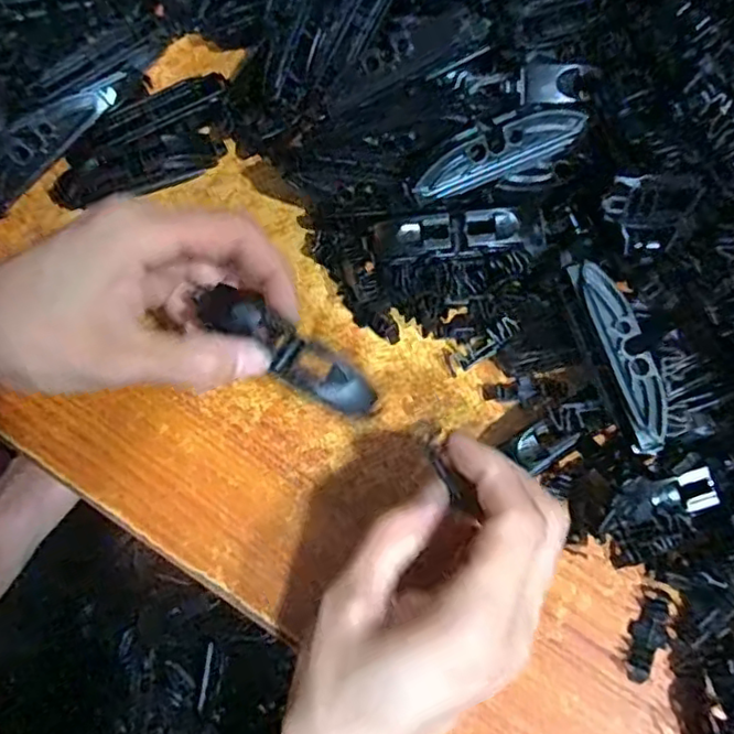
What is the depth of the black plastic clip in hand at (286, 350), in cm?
25.2
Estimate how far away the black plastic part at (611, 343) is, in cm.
25.9
